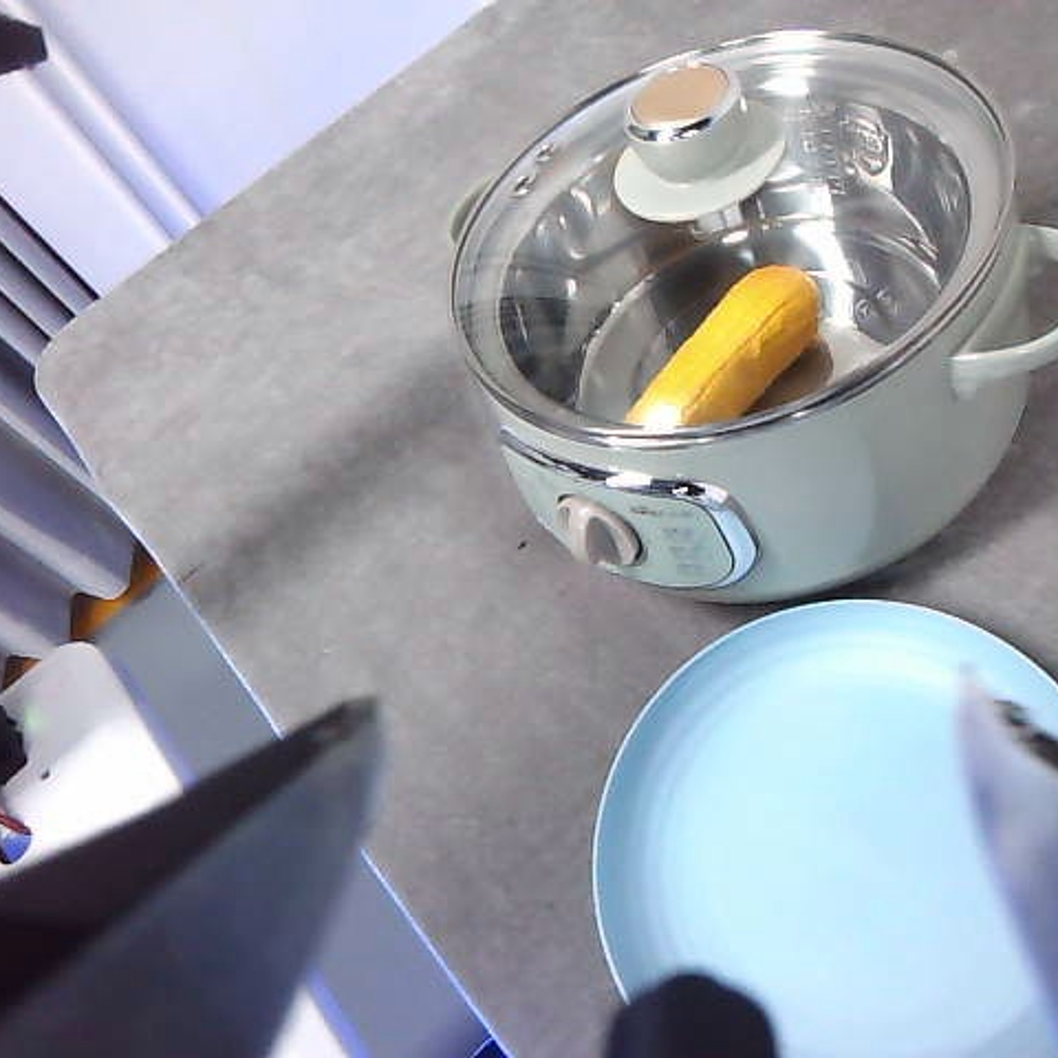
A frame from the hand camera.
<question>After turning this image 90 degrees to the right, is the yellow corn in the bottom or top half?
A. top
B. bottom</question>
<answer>B</answer>
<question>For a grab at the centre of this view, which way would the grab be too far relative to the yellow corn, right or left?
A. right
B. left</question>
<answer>B</answer>
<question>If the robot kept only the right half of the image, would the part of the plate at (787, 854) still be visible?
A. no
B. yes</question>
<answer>B</answer>
